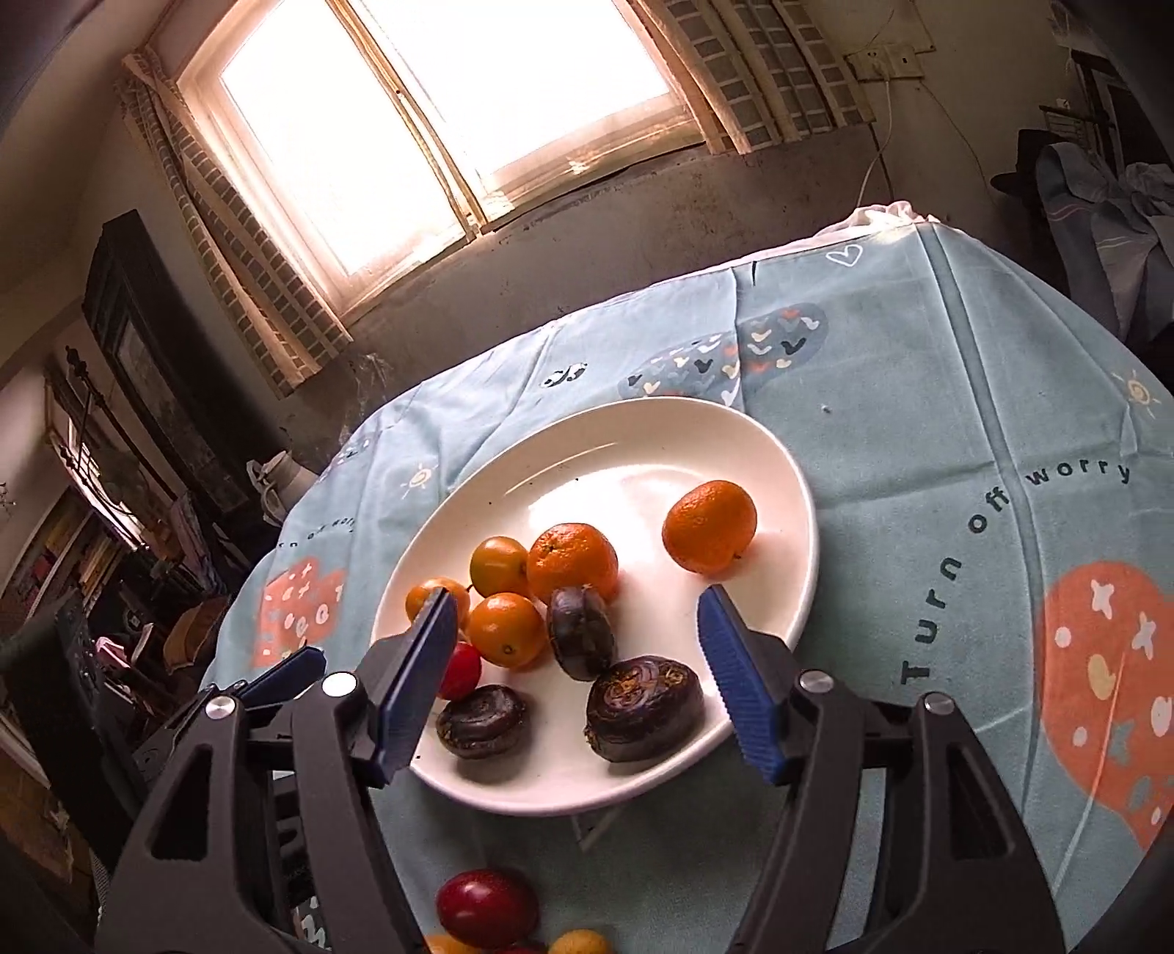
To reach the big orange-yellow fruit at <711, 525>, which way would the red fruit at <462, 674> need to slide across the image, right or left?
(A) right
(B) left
A
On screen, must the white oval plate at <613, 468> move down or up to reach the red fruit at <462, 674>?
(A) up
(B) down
B
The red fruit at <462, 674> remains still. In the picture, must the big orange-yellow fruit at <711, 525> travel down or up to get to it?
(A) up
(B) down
B
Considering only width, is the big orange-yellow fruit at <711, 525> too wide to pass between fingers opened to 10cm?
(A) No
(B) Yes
A
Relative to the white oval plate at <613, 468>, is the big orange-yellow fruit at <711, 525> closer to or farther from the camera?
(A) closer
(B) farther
A
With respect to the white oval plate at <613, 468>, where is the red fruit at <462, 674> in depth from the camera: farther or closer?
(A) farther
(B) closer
B
